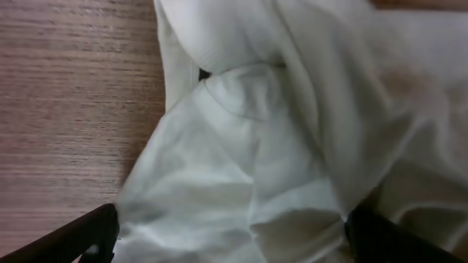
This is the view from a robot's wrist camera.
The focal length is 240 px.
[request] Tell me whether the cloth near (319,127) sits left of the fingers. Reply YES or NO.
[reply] NO
